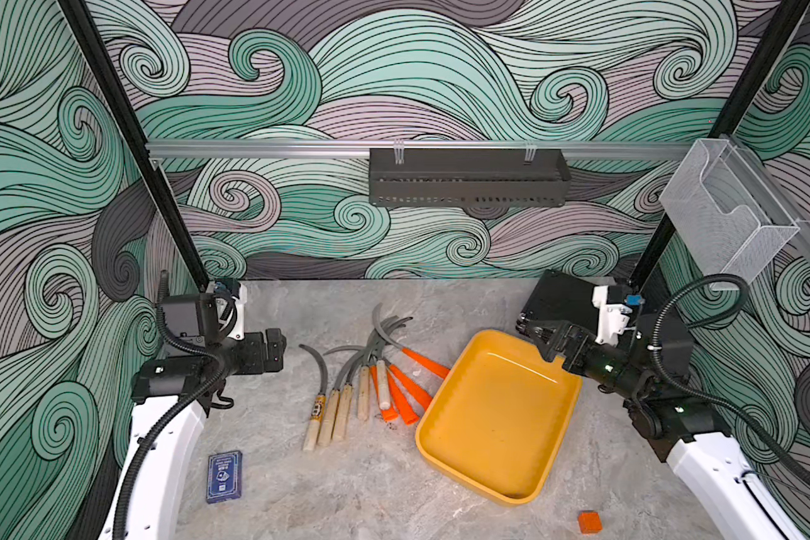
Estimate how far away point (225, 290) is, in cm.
67.5
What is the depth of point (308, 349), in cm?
110.1
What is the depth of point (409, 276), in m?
1.27
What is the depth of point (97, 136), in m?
0.86
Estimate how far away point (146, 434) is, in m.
0.47
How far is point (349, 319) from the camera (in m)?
1.16
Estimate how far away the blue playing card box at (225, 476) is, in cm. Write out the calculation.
Endpoints: (225, 451), (225, 501)
True size ≈ 9.5 cm
Size in the image = 501 - 451 = 50 px
Focal length ≈ 460 px
Distance = focal length * true size / size in the image = 460 * 9.5 / 50 = 87.4 cm
